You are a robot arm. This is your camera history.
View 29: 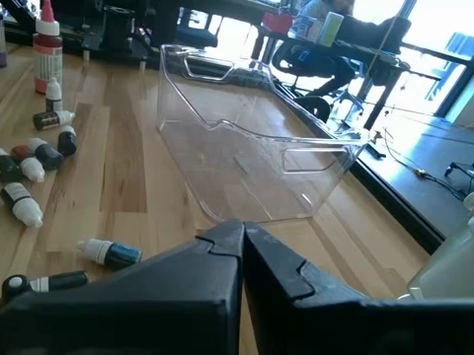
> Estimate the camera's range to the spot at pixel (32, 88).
Roughly 0.43 metres.
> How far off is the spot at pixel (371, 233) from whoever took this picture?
Roughly 0.38 metres.
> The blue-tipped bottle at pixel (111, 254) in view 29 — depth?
Roughly 0.23 metres.
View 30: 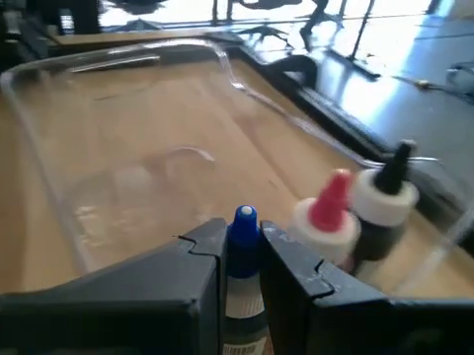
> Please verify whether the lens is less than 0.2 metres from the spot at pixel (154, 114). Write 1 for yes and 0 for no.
0
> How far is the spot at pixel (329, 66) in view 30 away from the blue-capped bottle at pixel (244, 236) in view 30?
Roughly 2.99 metres.
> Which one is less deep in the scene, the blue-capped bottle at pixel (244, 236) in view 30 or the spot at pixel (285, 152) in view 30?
The blue-capped bottle at pixel (244, 236) in view 30.
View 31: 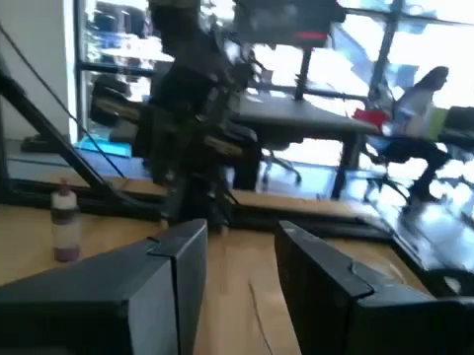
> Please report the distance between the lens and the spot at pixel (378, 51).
Roughly 3.19 metres.
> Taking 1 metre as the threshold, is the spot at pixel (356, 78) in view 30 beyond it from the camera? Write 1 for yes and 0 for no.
1
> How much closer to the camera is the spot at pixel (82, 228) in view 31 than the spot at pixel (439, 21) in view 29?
3.31 metres.
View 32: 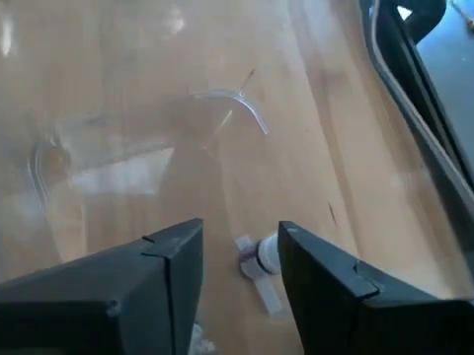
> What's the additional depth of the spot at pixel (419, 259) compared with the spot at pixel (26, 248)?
Roughly 0.09 metres.
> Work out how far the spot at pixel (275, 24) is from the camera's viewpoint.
Roughly 0.26 metres.
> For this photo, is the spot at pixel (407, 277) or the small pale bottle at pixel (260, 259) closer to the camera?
The small pale bottle at pixel (260, 259).
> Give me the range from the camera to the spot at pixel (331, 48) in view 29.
Roughly 2.37 metres.
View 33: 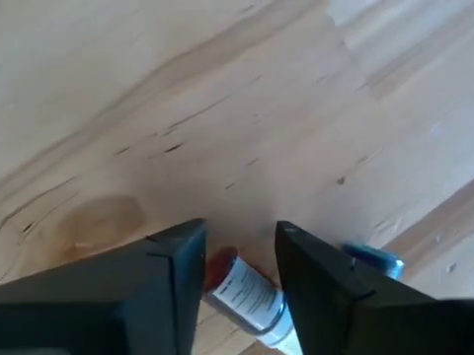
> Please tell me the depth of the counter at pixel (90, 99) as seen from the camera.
Roughly 0.09 metres.
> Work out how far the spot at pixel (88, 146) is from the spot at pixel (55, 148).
Roughly 0.01 metres.
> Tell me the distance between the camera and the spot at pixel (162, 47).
Roughly 0.09 metres.
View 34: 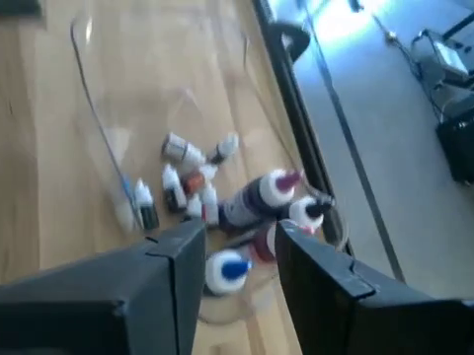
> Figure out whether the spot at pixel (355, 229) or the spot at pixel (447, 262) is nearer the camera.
The spot at pixel (355, 229).
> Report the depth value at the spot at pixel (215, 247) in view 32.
Roughly 0.17 metres.
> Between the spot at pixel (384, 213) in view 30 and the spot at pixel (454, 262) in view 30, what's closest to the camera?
The spot at pixel (384, 213) in view 30.
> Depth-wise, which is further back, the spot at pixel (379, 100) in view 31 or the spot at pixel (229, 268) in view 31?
The spot at pixel (379, 100) in view 31.
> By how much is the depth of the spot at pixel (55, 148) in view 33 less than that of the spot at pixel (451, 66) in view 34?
2.52 metres.
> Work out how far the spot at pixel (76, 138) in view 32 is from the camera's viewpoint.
Roughly 0.16 metres.
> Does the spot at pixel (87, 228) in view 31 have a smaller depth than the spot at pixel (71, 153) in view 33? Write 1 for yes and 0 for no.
0
